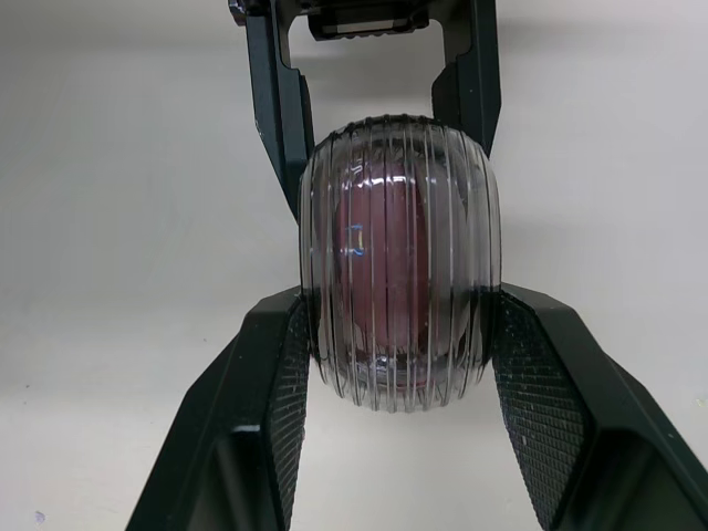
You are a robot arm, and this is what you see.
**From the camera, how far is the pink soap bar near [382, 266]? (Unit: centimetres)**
The depth is 8.1 centimetres.

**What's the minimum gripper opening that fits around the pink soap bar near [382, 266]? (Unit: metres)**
It measures about 0.017 metres.

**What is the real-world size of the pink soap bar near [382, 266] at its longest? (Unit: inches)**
My estimate is 1.4 inches.

